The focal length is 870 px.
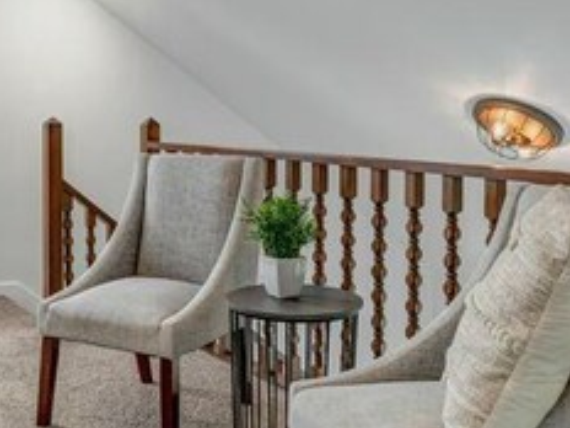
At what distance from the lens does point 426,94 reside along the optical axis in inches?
152

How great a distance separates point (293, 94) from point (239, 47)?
0.40 meters

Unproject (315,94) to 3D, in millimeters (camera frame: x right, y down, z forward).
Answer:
(149, -615, 4480)

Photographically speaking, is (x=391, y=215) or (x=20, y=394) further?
(x=391, y=215)

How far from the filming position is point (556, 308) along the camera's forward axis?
1644 mm

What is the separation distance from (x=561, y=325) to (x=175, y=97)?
4.03m

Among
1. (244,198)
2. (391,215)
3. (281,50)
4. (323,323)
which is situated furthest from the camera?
(391,215)

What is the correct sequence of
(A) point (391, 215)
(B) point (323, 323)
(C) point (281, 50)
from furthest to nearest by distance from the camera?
1. (A) point (391, 215)
2. (C) point (281, 50)
3. (B) point (323, 323)

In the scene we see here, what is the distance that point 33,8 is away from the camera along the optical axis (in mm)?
4885

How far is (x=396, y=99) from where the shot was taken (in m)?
4.06

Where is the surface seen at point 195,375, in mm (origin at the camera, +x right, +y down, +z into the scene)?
(-365, 631, 3512)

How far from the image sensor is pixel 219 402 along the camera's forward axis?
3.23 metres

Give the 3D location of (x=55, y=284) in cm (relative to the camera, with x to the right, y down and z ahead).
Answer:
(-110, 33, 410)

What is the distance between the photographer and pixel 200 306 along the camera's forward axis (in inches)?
108

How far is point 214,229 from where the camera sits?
3.09 m

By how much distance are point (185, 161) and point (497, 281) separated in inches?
63.8

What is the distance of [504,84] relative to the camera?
3467mm

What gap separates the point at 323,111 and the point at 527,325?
309 centimetres

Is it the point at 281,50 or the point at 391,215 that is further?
the point at 391,215

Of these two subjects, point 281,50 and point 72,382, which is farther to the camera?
point 281,50

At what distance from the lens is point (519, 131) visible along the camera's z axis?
3.66 metres

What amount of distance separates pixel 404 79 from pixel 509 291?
2244 mm

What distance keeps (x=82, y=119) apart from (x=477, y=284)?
3.66m
